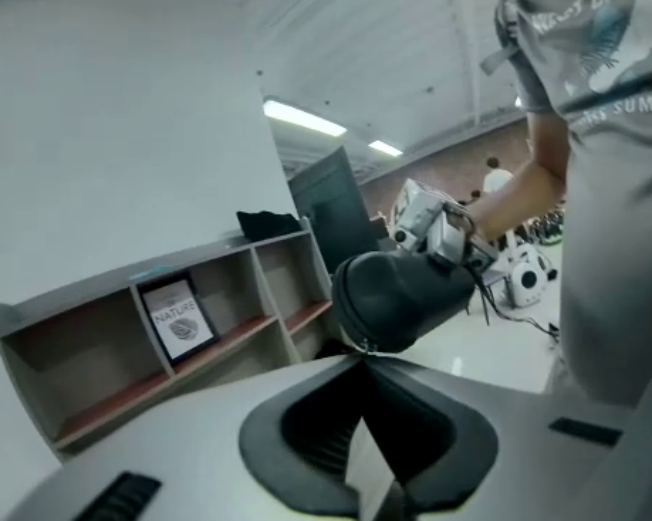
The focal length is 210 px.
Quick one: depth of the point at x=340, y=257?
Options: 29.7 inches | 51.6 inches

51.6 inches

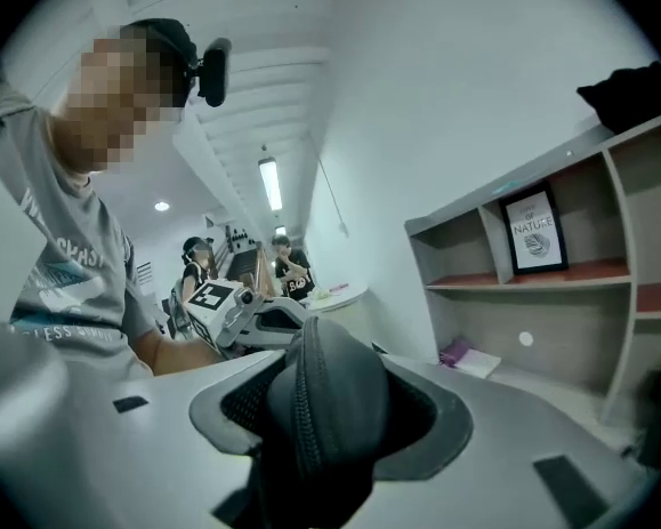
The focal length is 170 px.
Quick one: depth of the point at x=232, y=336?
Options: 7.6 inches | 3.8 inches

7.6 inches

